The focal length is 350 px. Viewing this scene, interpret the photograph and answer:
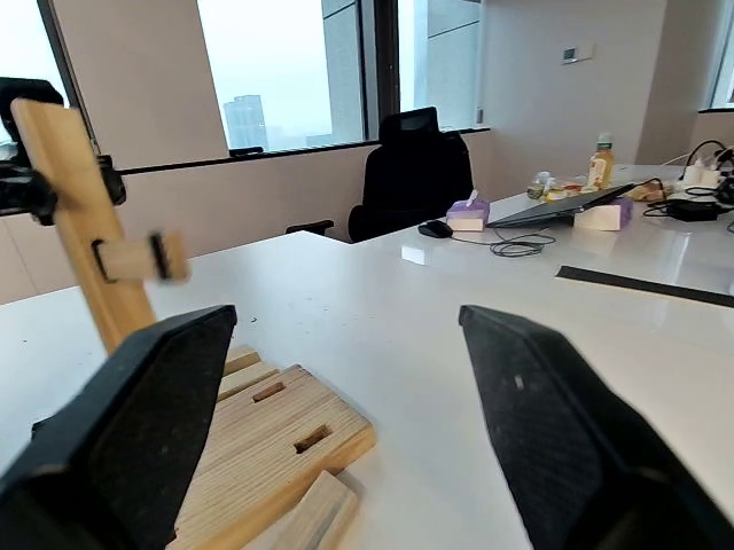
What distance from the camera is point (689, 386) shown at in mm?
356

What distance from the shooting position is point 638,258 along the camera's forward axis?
0.662 meters

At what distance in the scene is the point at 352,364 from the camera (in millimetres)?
441

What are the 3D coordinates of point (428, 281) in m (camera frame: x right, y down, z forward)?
(0.136, -0.027, 0.653)

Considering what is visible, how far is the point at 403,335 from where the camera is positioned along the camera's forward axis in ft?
1.622

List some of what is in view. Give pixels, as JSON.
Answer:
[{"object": "office chair", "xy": [416, 166]}]

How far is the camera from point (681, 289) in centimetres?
53.4

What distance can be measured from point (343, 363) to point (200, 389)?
14.55 inches

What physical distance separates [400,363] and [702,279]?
533mm

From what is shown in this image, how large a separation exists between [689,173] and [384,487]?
1.348 meters

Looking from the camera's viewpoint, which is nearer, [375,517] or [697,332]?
[375,517]

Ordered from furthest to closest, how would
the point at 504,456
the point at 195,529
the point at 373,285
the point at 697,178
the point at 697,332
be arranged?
1. the point at 697,178
2. the point at 373,285
3. the point at 697,332
4. the point at 195,529
5. the point at 504,456

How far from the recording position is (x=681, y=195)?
97.2cm

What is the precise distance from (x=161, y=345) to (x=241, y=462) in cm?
26.5

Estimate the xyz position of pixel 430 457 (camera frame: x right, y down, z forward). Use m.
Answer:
(0.066, 0.144, 0.308)

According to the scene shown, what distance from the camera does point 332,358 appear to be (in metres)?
0.458

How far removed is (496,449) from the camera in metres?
0.084

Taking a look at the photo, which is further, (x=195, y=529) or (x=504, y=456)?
(x=195, y=529)
